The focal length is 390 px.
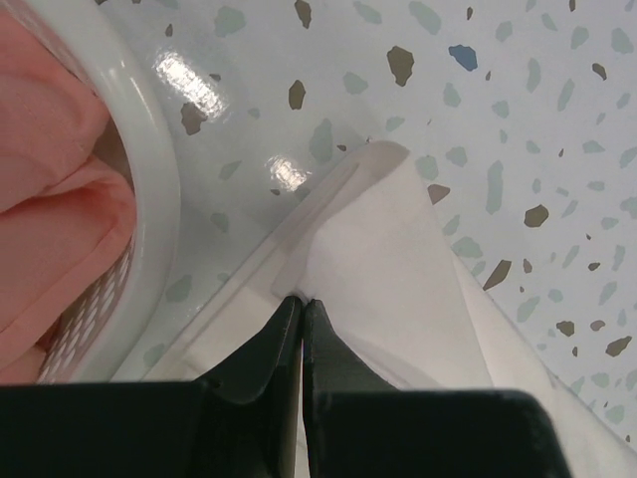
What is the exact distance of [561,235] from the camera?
25.6cm

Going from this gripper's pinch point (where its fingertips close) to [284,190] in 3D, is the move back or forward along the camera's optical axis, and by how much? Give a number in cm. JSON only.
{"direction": "forward", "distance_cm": 5.2}

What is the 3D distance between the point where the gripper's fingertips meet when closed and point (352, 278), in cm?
6.6

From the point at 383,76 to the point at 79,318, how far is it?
0.180m

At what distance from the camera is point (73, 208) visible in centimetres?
13.8

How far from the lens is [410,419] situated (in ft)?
0.104

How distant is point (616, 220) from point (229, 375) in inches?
11.61

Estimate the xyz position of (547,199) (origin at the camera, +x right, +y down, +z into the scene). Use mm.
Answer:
(143, -27, 247)

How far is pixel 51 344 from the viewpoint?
160 millimetres

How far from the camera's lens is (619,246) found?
27.3 centimetres

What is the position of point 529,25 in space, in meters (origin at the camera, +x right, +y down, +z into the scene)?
(0.116, -0.123, 0.218)

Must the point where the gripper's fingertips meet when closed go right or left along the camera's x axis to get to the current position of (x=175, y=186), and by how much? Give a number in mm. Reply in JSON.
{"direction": "left", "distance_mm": 33}

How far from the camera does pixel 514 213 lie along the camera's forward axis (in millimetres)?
242

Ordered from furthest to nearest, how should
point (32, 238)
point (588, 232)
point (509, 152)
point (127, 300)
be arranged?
point (588, 232) > point (509, 152) > point (32, 238) > point (127, 300)

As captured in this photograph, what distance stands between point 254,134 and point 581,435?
1.062ft

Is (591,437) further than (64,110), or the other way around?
(591,437)

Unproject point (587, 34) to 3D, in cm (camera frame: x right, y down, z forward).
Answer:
(15.7, -12.4, 22.9)

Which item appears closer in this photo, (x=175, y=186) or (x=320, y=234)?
(x=175, y=186)

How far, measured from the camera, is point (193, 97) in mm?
180

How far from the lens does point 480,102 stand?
220mm

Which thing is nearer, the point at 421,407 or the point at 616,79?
the point at 421,407

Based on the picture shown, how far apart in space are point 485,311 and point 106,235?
0.220 m

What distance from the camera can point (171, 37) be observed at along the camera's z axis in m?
0.172

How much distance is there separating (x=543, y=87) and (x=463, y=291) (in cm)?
13.1

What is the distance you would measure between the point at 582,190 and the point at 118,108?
271 millimetres

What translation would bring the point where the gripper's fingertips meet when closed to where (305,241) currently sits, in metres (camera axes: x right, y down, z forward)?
(-0.002, -0.025, 0.052)

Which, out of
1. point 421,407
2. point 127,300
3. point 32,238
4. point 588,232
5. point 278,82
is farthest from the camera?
point 588,232
